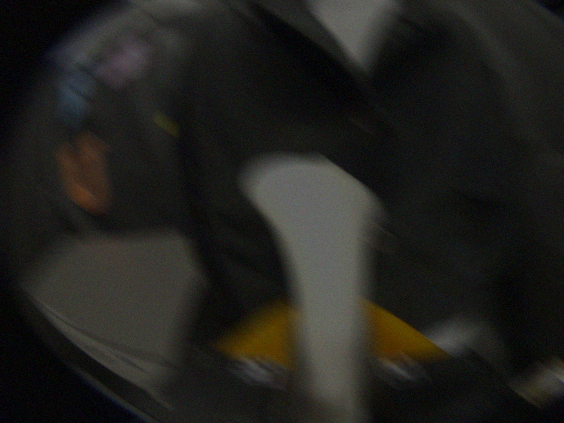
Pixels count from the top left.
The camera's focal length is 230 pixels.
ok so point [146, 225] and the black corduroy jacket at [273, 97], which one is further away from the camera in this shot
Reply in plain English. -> As for point [146, 225] and the black corduroy jacket at [273, 97], the farther away is point [146, 225].
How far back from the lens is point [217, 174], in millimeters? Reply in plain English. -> Point [217, 174] is at a depth of 194 millimeters.
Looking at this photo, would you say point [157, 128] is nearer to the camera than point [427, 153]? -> Nope.
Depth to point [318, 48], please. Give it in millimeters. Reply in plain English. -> In this image, the depth of point [318, 48] is roughly 131 millimeters.
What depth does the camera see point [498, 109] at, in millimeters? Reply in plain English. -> Point [498, 109] lies at roughly 143 millimeters from the camera.
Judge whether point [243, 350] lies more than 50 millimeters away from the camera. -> Yep.
